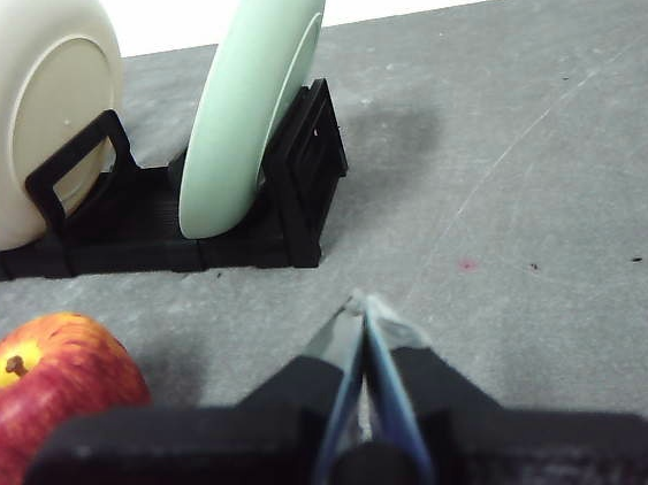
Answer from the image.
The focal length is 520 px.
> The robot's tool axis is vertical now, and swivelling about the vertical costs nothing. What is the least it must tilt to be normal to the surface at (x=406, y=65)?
0 deg
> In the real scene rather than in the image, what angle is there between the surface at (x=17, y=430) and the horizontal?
39 deg
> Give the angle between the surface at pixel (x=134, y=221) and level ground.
2 deg
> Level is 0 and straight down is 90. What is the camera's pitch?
38 deg
